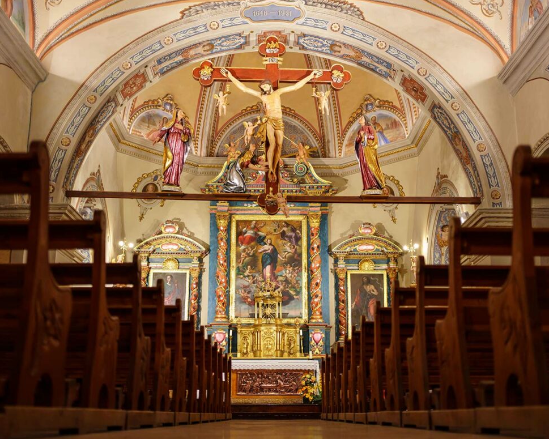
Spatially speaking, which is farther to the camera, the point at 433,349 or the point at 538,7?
the point at 538,7

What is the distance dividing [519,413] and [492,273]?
5.19 feet

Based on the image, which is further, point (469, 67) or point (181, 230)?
point (181, 230)

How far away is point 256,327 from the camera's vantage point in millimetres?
15724

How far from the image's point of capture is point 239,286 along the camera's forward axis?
16521 millimetres

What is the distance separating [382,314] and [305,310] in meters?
10.5

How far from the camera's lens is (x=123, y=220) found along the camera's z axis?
16.7m

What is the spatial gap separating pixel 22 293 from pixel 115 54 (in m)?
9.26

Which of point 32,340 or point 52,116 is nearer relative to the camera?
point 32,340

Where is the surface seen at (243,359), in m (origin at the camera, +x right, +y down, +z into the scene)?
(-0.68, 3.06, 14.67)

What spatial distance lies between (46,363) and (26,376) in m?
0.21

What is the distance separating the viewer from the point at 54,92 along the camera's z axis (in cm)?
1095

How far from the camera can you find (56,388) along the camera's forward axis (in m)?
2.83

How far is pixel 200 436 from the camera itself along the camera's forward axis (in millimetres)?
3135

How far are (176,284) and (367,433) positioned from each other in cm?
1345

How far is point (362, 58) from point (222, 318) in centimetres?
713

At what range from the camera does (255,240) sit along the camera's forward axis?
1695 cm

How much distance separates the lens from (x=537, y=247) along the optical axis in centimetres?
313

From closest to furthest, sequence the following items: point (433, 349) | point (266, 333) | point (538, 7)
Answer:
1. point (433, 349)
2. point (538, 7)
3. point (266, 333)

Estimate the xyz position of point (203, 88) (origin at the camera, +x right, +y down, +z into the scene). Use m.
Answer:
(-1.87, -3.46, 17.77)

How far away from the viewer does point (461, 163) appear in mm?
11411

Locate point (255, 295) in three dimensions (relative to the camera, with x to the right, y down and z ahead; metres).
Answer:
(-0.46, 1.83, 16.05)

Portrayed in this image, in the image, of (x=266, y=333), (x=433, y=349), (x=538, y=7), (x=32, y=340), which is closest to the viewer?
(x=32, y=340)
